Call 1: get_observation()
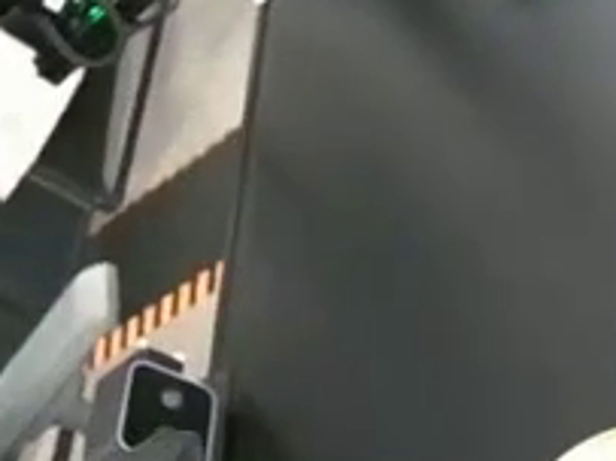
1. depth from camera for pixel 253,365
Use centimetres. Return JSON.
{"value_cm": 44.3}
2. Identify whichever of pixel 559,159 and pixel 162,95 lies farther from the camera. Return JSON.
{"value": "pixel 162,95"}
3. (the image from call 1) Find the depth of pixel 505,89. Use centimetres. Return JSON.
{"value_cm": 40.6}
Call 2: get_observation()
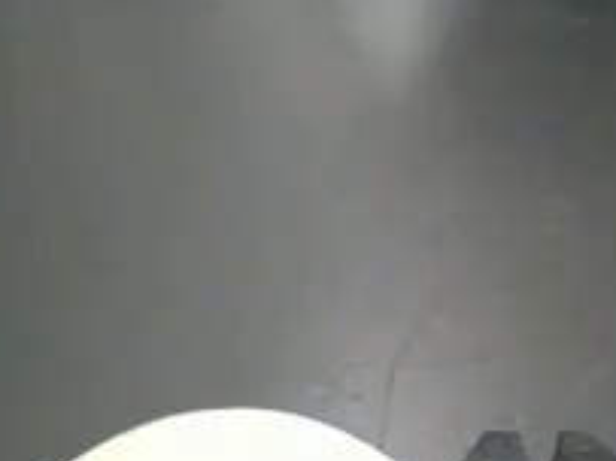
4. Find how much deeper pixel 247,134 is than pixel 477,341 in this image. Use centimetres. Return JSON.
{"value_cm": 3.5}
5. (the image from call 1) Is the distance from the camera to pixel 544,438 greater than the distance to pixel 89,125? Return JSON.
{"value": false}
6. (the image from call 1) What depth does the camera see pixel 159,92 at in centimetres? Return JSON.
{"value_cm": 312.8}
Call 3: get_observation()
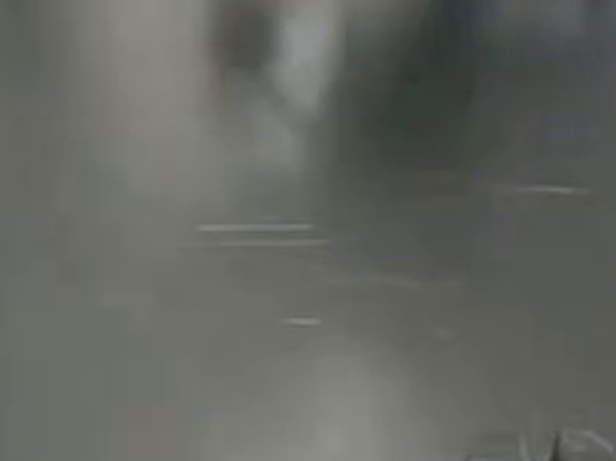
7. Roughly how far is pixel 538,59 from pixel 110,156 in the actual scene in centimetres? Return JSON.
{"value_cm": 13.7}
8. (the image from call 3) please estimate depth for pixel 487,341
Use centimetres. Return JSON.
{"value_cm": 25.6}
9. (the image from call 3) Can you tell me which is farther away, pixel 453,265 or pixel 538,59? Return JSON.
{"value": "pixel 538,59"}
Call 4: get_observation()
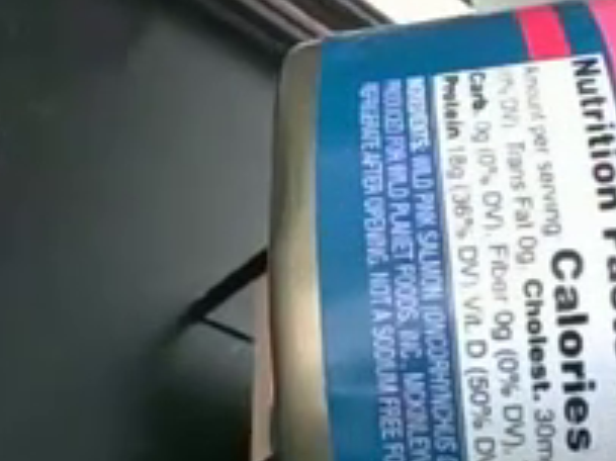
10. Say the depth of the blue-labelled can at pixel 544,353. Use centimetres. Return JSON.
{"value_cm": 7.7}
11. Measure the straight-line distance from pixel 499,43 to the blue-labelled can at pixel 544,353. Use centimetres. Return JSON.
{"value_cm": 3.1}
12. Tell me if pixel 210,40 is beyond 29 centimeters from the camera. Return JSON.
{"value": true}
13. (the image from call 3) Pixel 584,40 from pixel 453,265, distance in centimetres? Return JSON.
{"value_cm": 10.4}
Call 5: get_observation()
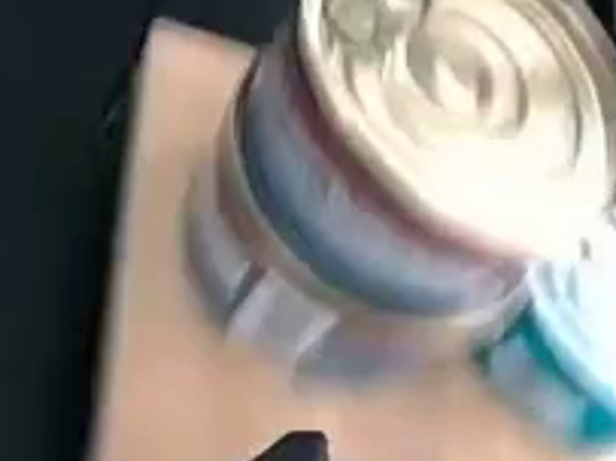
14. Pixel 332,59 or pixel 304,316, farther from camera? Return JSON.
{"value": "pixel 304,316"}
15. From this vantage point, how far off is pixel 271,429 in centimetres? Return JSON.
{"value_cm": 24.4}
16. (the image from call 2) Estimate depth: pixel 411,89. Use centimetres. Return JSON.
{"value_cm": 24.1}
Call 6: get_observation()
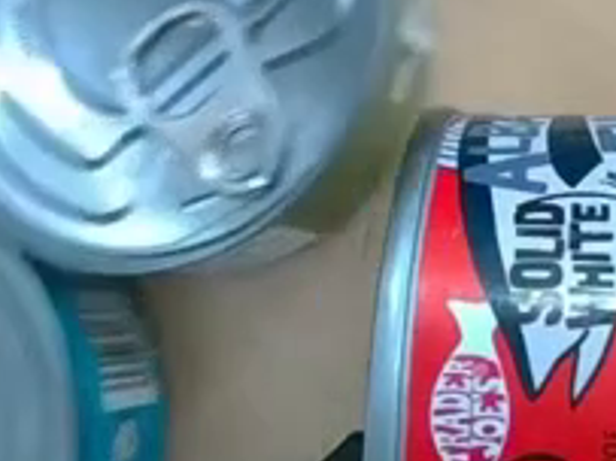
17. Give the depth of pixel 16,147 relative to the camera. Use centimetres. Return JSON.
{"value_cm": 17.1}
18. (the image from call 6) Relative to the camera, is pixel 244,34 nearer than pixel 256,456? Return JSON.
{"value": true}
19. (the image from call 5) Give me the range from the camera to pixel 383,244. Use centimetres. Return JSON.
{"value_cm": 20.4}
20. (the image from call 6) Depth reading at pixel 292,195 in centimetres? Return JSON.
{"value_cm": 15.3}
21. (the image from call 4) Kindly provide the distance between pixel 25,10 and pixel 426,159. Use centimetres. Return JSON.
{"value_cm": 37.8}
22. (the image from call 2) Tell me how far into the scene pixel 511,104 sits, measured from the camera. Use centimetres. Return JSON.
{"value_cm": 23.5}
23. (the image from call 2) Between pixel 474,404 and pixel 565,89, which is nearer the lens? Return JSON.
{"value": "pixel 474,404"}
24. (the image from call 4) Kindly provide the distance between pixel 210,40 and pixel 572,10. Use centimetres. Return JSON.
{"value_cm": 42.5}
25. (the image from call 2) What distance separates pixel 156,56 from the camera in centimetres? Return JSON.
{"value_cm": 25.8}
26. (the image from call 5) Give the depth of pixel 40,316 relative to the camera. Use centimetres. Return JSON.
{"value_cm": 28.4}
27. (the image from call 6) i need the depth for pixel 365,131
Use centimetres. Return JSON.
{"value_cm": 15.7}
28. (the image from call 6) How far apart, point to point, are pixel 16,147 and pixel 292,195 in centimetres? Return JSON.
{"value_cm": 4.9}
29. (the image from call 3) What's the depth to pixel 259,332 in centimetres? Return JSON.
{"value_cm": 26.3}
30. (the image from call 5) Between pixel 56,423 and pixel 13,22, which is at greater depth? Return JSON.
{"value": "pixel 13,22"}
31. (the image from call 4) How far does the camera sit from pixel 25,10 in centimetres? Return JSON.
{"value_cm": 43.3}
